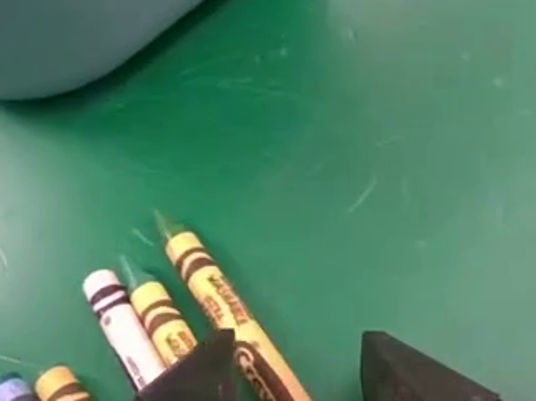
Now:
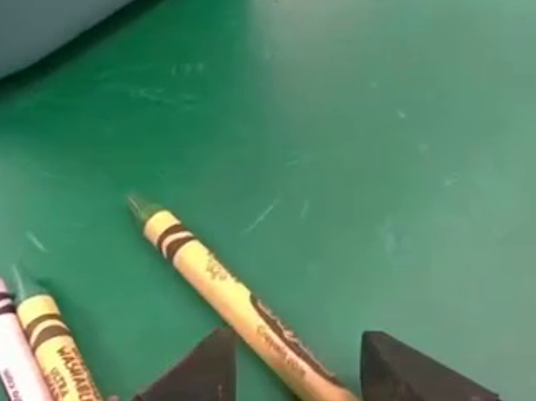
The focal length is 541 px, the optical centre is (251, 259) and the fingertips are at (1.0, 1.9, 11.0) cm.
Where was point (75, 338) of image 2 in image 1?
[187, 322]
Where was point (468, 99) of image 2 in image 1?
out of view
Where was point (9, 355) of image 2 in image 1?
[129, 343]
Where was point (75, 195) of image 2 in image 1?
[170, 189]
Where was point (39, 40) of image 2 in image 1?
[123, 41]
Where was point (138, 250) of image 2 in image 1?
[237, 238]
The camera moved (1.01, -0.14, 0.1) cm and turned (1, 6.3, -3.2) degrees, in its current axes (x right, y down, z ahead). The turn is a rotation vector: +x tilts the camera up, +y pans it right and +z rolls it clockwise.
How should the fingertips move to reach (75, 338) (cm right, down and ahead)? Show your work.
Match in image 1: (187, 322)
Lens distortion: small
Corrected for the turn = (187, 322) rotated by (-1, -6.3, 3.2) degrees = (122, 327)
Parallax in x = 122 - 75 = 47 px
Pixels from centre = 122 - 251 = -129 px
Depth = (focal length * move right - pixels from centre * move ahead) / parallax = (541 * 1.01 - (-129) * 0.1) / 47 = (546.41 - (-12.9)) / 47 = 559.31 / 47 = 11.9 cm
Right of the camera = (x - centre x) * depth / focal length = (75 - 251) * 11.9 / 541 = -3.9 cm
Down from the camera = (y - centre y) * depth / focal length = (338 - 259) * 11.9 / 541 = 1.7 cm
Offset = (right, down, depth) - fingertips = (-3.9, 1.7, 11.9) - (1.0, 1.9, 11.0) = (-4.9, -0.2, 0.9) cm
Between the fingers? maybe
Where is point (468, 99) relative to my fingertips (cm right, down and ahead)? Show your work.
Match in image 1: out of view, so can't triangulate
Estimated depth ≈ 15.5 cm
Right of the camera = (x - centre x) * depth / focal length = (468 - 251) * 15.5 / 541 = 6.2 cm
Down from the camera = (y - centre y) * depth / focal length = (99 - 259) * 15.5 / 541 = -4.6 cm
Offset = (right, down, depth) - fingertips = (6.2, -4.6, 15.5) - (1.0, 1.9, 11.0) = (5.2, -6.5, 4.5) cm
Between the fingers? no
